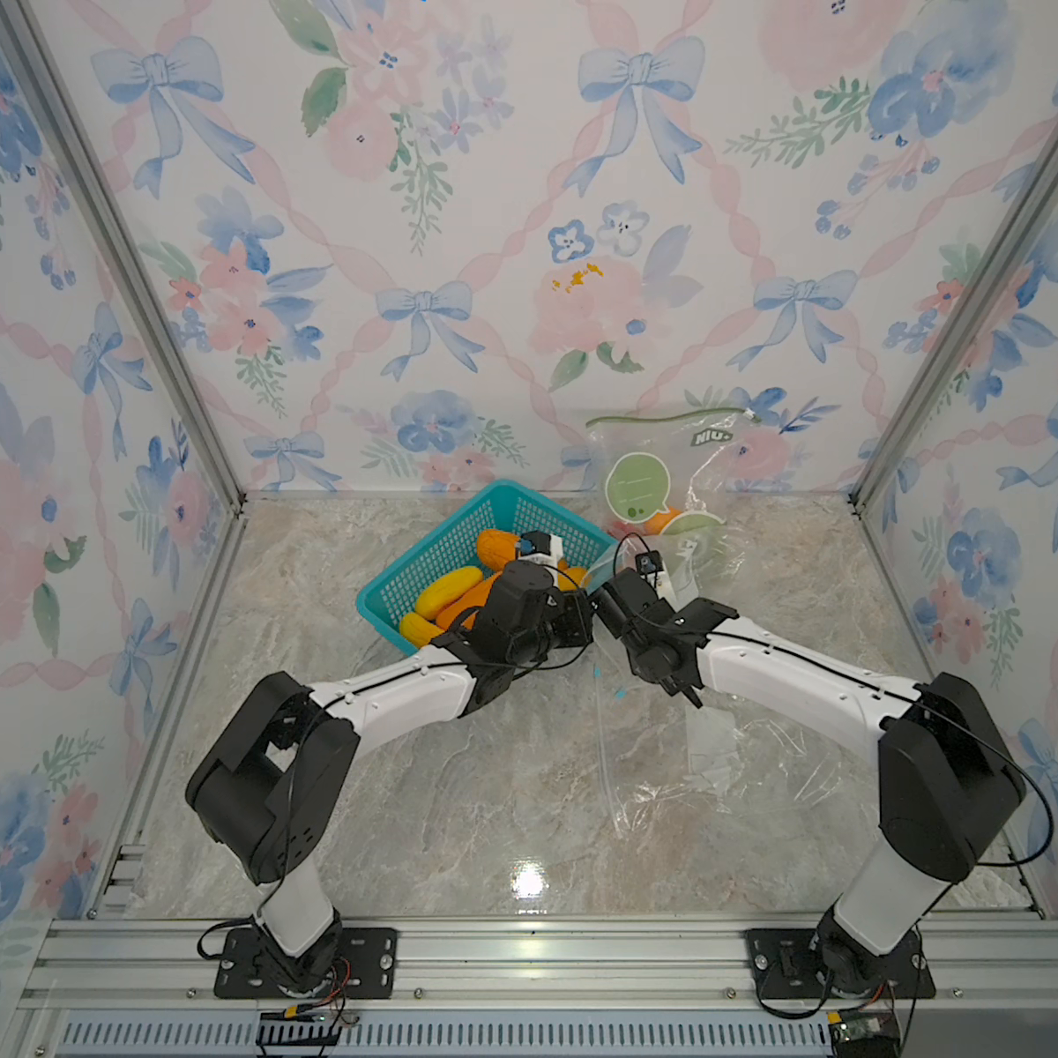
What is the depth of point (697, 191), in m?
0.86
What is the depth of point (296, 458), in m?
1.21
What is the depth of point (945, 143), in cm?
81.0
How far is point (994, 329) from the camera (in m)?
0.94
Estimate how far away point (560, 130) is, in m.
0.81
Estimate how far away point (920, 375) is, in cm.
105.6
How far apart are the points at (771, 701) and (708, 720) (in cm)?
39.1
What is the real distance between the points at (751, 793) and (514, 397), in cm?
70.2
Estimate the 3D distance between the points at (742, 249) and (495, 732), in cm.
76.3
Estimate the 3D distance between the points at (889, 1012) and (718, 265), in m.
0.95
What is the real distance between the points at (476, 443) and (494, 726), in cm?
51.2
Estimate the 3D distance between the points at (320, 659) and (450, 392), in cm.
48.2
